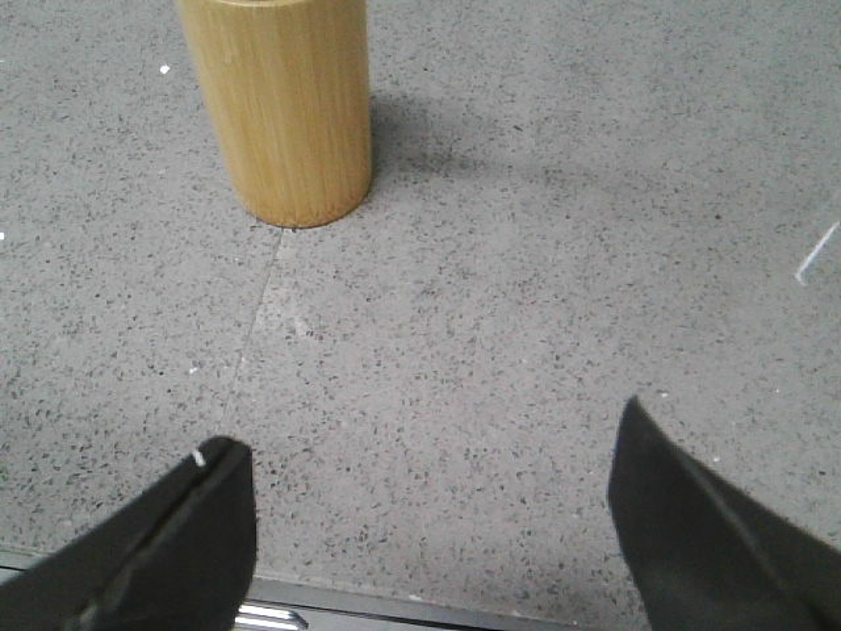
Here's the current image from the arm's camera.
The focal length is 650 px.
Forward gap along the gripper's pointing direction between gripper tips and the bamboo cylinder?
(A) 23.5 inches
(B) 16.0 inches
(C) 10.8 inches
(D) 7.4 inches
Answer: D
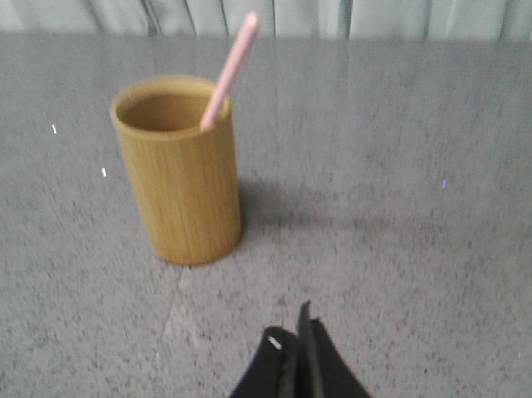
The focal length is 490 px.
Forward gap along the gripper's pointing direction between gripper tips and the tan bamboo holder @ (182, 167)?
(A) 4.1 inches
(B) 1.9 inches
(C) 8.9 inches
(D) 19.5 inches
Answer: C
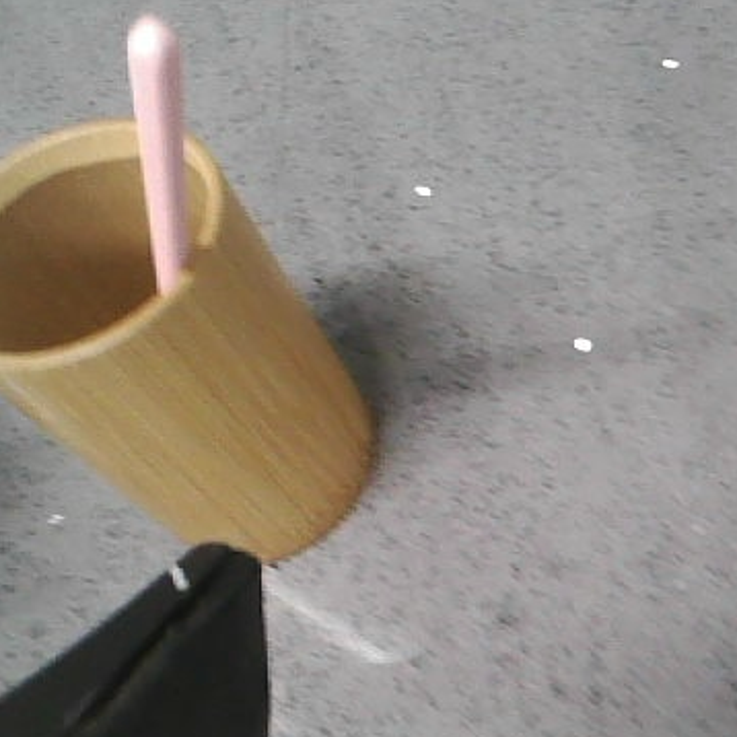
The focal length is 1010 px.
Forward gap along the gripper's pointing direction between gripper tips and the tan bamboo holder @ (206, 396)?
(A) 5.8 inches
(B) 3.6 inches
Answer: A
